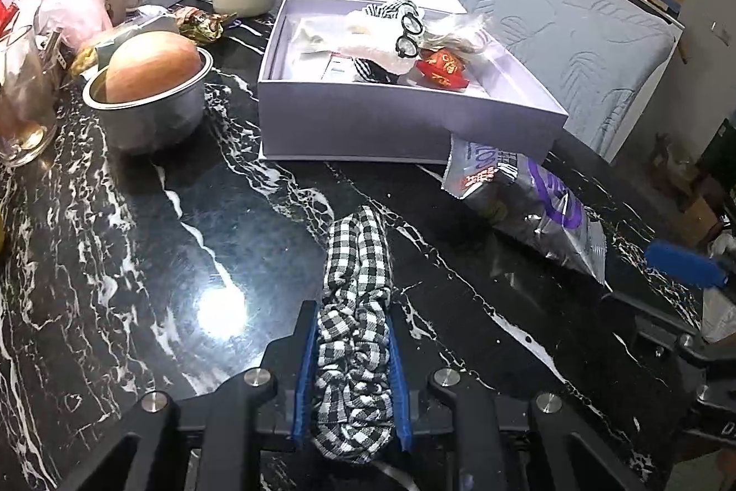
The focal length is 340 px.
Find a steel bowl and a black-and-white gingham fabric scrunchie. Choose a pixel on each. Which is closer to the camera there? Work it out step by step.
Steel bowl: pixel (162, 120), depth ≈ 18.8 cm
Black-and-white gingham fabric scrunchie: pixel (350, 400), depth ≈ 9.2 cm
Depths: 9.2 < 18.8
Closer: black-and-white gingham fabric scrunchie
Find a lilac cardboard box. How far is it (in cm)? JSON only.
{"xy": [308, 120], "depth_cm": 20.0}
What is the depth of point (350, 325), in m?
0.103
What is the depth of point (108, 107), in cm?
16.1
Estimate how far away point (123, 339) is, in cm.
13.4
